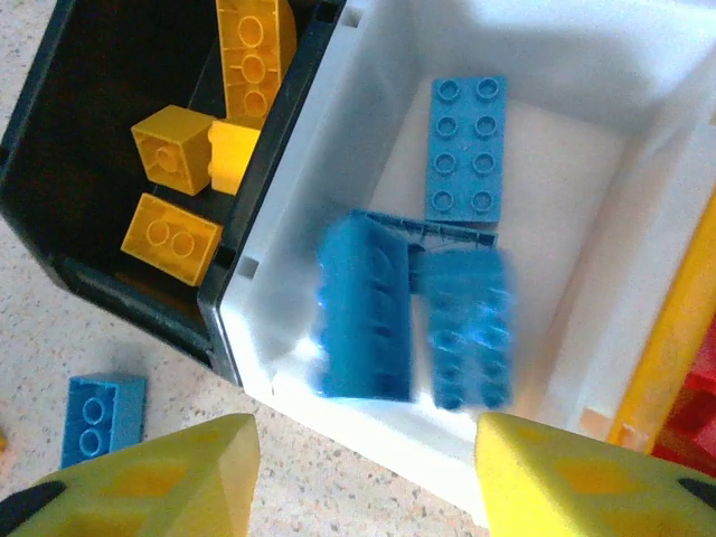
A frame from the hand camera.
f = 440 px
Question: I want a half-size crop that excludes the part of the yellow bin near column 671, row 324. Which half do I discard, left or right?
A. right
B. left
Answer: A

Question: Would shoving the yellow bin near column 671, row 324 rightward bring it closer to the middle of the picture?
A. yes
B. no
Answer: B

